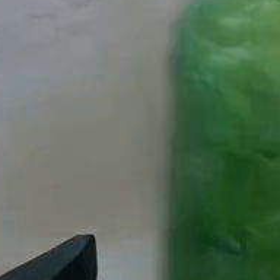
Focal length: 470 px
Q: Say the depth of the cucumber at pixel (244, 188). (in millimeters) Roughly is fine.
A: Approx. 109mm
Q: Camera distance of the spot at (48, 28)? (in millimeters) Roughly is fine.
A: Approx. 126mm
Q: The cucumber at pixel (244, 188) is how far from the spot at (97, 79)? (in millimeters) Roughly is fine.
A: Approx. 48mm
